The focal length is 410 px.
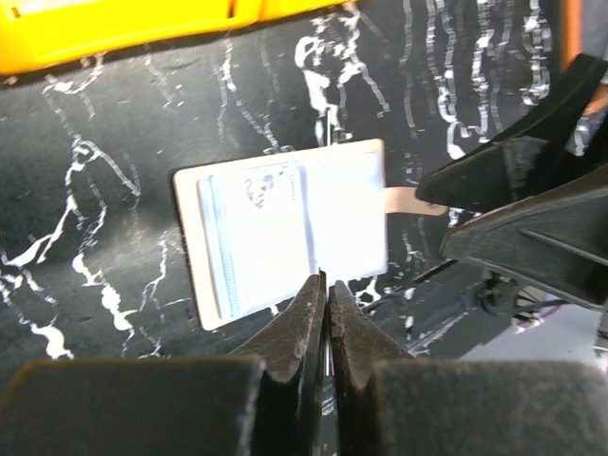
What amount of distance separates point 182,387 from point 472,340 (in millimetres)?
487

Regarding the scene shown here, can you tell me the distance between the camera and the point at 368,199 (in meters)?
0.321

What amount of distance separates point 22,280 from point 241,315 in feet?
0.397

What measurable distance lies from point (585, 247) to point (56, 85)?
26.0 centimetres

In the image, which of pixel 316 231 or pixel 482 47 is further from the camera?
pixel 482 47

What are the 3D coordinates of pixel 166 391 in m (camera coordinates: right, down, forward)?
(-0.011, 0.013, 0.033)

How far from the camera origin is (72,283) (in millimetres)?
226

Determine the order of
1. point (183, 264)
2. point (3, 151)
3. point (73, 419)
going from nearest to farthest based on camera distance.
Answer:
point (73, 419) → point (3, 151) → point (183, 264)

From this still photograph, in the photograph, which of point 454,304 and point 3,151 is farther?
point 454,304

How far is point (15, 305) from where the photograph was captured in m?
0.214

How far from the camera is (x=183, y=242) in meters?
0.254

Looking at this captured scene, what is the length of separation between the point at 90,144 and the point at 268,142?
102 mm

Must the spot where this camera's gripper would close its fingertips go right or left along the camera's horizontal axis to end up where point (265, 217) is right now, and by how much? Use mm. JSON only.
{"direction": "left", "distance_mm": 32}

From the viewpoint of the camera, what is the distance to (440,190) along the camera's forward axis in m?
0.242

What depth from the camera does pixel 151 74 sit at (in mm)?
226

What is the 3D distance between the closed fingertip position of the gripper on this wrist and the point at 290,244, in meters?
0.136

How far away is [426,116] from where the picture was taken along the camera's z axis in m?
0.347

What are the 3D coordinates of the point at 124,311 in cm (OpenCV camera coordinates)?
(-10.3, 4.8, 24.3)

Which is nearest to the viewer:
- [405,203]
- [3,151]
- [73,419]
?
[73,419]

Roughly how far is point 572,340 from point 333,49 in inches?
24.47

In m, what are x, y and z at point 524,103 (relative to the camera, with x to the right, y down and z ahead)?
(0.238, -0.134, 0.424)

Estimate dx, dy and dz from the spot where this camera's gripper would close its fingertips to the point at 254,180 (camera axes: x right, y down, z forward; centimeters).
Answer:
(-3.9, -4.9, 10.9)

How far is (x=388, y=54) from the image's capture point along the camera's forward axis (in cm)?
31.1

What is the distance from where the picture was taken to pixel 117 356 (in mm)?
246

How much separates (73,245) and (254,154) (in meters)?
0.114

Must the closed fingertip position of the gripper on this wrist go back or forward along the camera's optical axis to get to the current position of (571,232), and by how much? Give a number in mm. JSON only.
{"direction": "forward", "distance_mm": 27}

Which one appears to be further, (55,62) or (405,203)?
(405,203)
